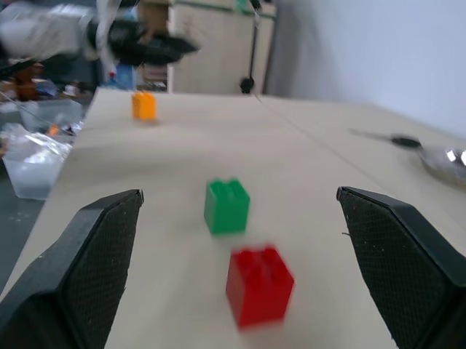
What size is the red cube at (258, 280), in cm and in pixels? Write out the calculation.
Physical span ≈ 4.9 cm
Edge pixels: (251, 248), (268, 323)
Span in pixels = √((268 - 251)² + (323 - 248)²) = 77 px
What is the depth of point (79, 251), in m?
0.061
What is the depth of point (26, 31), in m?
0.345
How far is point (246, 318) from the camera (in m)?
0.174
